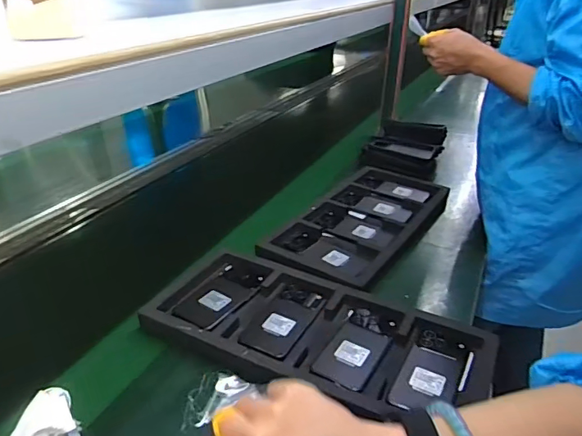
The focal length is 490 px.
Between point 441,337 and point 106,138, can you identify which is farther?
point 106,138

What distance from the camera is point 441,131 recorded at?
1.407m

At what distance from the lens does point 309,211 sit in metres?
1.029

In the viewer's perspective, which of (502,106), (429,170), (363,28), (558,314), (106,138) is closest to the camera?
(502,106)

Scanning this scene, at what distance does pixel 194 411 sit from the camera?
0.593 metres

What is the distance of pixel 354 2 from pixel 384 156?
0.602 metres

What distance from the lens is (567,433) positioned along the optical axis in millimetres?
340

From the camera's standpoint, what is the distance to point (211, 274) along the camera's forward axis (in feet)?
2.800

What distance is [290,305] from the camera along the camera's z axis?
30.34 inches

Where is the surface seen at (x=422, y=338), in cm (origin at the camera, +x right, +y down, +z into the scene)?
(19.5, 17.8, 72.5)

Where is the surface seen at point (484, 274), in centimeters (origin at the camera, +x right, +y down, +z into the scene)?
(39.3, 11.4, 99.4)

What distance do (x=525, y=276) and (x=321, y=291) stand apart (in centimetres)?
47.4

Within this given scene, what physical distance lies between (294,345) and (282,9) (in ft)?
4.842

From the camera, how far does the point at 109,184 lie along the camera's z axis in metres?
1.242

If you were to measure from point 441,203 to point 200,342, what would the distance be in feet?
2.361

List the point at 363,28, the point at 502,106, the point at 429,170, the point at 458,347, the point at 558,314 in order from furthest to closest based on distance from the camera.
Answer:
1. the point at 363,28
2. the point at 429,170
3. the point at 558,314
4. the point at 502,106
5. the point at 458,347

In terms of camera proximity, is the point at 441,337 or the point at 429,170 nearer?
the point at 441,337

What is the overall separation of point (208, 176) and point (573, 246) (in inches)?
35.04

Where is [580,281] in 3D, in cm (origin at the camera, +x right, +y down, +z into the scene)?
(60.9, 13.4, 102.7)

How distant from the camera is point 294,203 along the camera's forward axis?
109.4 centimetres

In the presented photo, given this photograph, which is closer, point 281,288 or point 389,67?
point 281,288

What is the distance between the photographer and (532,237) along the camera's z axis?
95.2cm

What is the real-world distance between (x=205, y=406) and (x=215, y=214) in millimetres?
815
